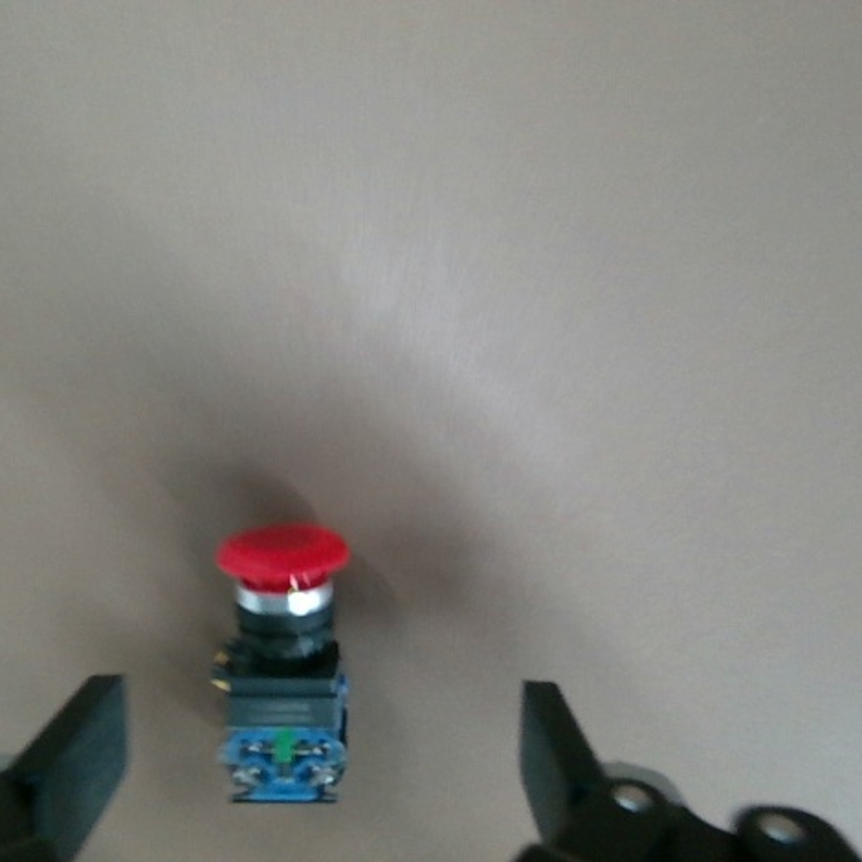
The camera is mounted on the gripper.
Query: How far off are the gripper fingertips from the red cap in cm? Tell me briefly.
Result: Distance from the fingertips to the red cap: 5.0 centimeters.
